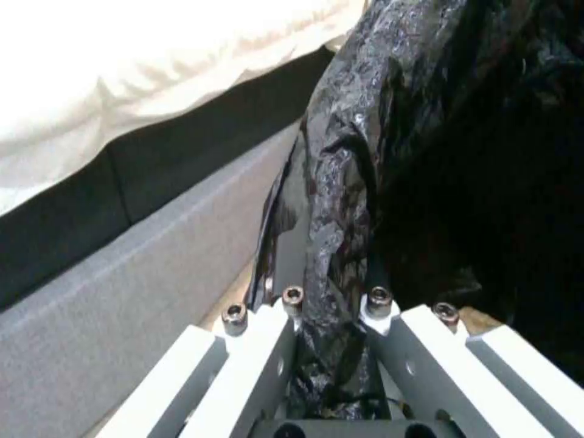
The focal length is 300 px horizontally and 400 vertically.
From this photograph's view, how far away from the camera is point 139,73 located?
1.127ft

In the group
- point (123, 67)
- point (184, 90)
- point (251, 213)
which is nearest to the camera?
point (123, 67)

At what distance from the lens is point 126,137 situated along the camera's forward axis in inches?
15.32

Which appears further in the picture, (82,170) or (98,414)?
(98,414)

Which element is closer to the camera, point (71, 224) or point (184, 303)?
point (71, 224)

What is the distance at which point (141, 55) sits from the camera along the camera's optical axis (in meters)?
0.340

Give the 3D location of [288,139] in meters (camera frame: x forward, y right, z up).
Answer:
(0.742, -0.014, 0.153)

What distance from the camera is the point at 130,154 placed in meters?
0.400

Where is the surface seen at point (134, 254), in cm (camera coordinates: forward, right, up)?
(42.0, -22.4, -3.5)

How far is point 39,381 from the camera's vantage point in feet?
1.155

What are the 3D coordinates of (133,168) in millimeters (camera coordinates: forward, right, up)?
(409, -220, 55)

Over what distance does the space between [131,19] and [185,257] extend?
0.272m

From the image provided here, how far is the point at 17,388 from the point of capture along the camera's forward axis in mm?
335

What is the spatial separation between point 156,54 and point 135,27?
0.102 ft

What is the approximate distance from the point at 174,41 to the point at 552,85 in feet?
1.235

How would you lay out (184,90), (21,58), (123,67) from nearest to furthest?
(21,58) → (123,67) → (184,90)

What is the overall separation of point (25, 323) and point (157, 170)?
206 millimetres

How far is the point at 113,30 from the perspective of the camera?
0.311m

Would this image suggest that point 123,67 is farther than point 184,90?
No

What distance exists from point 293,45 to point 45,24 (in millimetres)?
413

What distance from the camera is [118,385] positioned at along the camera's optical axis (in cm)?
43.6

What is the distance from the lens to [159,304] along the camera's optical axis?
468 mm

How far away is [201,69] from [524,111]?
1.255 ft
